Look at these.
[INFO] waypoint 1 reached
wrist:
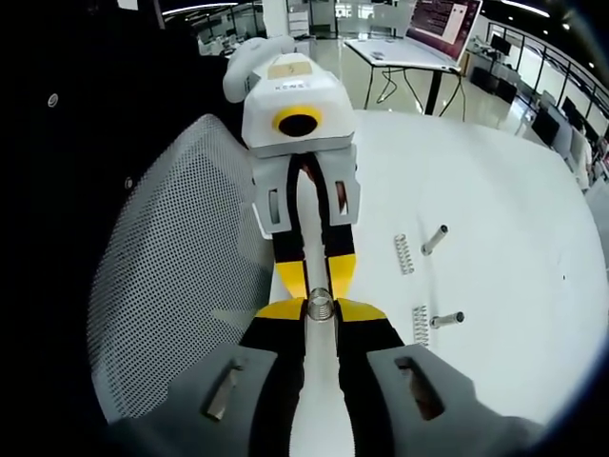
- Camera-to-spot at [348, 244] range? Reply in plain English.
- The estimated depth of the spot at [348, 244] from the camera is 147 mm.
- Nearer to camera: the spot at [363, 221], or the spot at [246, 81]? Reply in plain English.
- Of the spot at [246, 81] and the spot at [363, 221], the one nearer the lens is the spot at [246, 81].
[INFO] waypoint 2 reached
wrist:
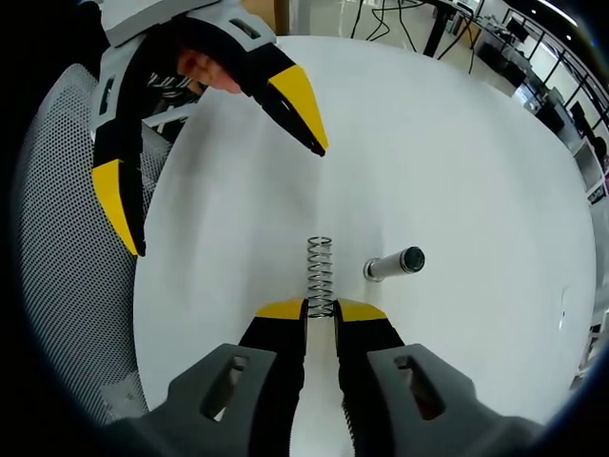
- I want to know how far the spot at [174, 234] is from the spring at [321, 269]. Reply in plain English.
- From the spot at [174, 234] to the spring at [321, 269] it is 124 mm.
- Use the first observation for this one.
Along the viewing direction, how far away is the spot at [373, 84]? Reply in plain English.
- Relative to the camera, the spot at [373, 84] sits at a depth of 957 mm.
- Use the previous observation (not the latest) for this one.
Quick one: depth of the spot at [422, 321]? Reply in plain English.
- Along the camera's viewing axis, the spot at [422, 321] is 199 mm out.
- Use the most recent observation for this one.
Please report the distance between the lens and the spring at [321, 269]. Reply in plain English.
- From the lens, the spring at [321, 269] is about 136 mm away.
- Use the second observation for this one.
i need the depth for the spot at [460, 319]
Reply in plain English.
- The distance between the camera and the spot at [460, 319] comes out to 121 mm.
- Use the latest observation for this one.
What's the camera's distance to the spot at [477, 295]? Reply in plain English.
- The distance from the camera to the spot at [477, 295] is 128 mm.
